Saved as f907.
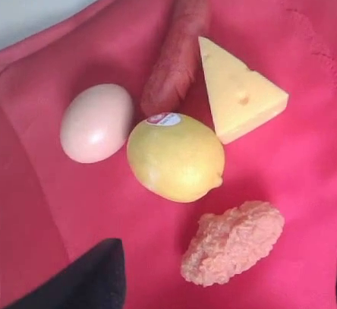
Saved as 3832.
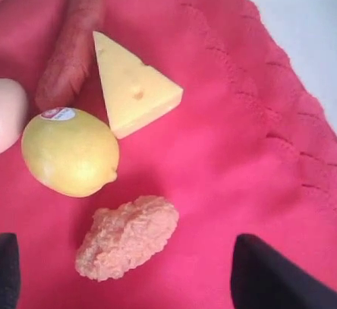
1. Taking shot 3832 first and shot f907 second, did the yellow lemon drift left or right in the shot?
Right
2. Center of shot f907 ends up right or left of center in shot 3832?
Left
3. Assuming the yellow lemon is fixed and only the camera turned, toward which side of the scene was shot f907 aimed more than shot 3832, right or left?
Left
